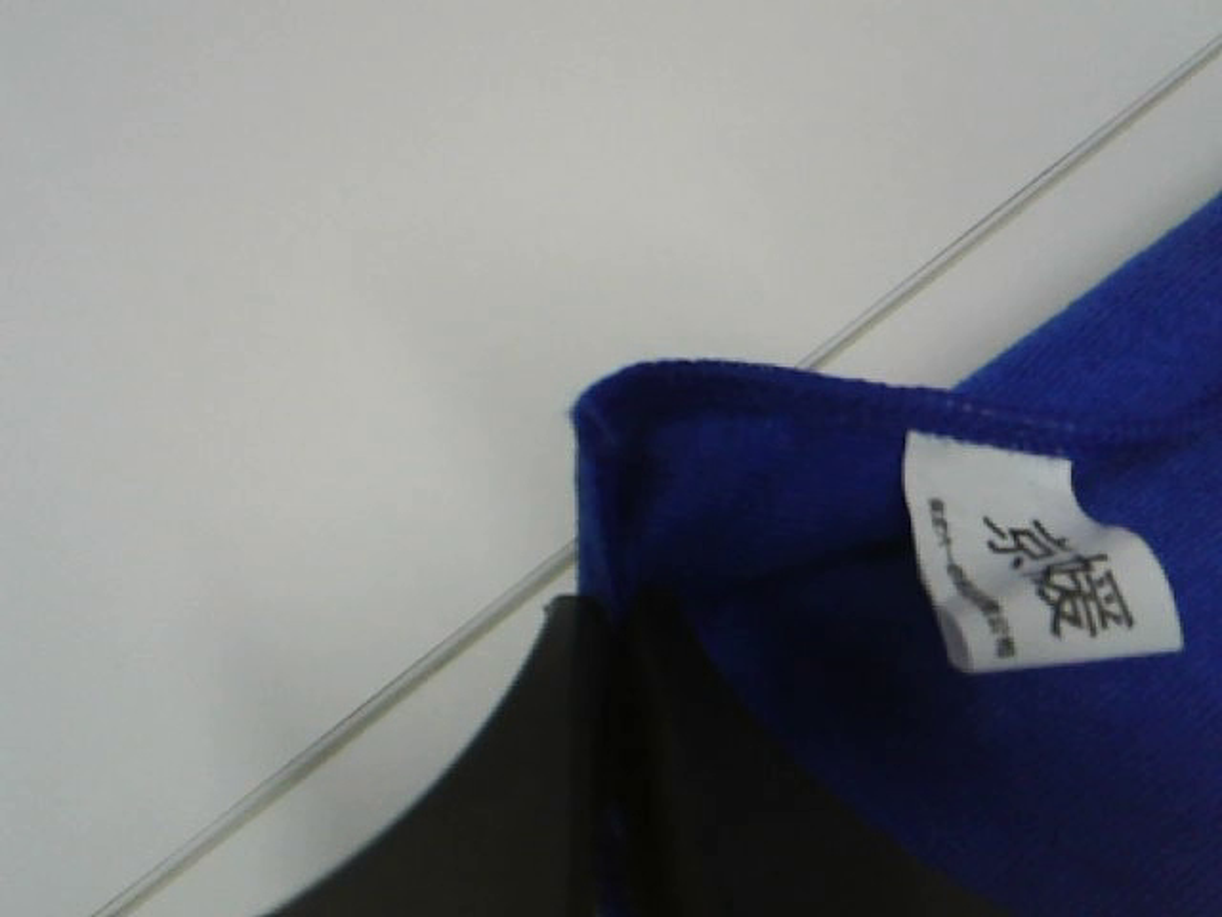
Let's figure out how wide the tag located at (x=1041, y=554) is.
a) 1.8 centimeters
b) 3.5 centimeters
b) 3.5 centimeters
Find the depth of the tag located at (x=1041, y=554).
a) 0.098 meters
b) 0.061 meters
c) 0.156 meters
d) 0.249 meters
c) 0.156 meters
